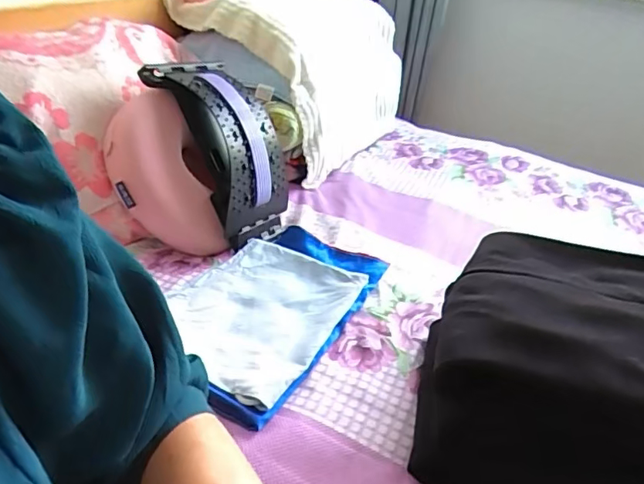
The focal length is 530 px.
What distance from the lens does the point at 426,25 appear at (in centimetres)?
180.5

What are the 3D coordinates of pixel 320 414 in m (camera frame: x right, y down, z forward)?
(-0.001, 0.185, 0.569)

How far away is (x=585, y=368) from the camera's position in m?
0.405

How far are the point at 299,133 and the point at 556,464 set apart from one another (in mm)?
712

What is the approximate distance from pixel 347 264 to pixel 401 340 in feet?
0.486

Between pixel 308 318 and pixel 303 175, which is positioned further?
pixel 303 175

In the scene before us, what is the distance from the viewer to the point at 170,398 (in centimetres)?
30.1

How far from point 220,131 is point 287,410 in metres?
0.409

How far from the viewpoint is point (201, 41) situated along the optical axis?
101.3 cm

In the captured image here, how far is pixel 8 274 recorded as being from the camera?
0.553 feet

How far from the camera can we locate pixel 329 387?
0.602 meters

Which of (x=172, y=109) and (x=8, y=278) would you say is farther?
(x=172, y=109)

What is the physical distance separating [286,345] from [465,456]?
0.249 meters

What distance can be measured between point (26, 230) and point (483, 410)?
0.387 metres

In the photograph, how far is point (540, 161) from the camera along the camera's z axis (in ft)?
3.968

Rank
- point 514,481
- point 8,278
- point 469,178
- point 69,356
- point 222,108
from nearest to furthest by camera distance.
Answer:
point 8,278
point 69,356
point 514,481
point 222,108
point 469,178

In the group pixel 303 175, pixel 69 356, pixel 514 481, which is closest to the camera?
pixel 69 356

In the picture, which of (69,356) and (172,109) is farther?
(172,109)

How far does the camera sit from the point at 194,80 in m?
0.776

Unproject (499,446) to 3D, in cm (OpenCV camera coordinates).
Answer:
(15.6, 17.9, 46.4)

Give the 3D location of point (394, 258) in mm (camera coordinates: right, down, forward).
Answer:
(114, 26, 827)

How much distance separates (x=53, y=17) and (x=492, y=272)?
0.821 metres

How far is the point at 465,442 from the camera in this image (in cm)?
47.2
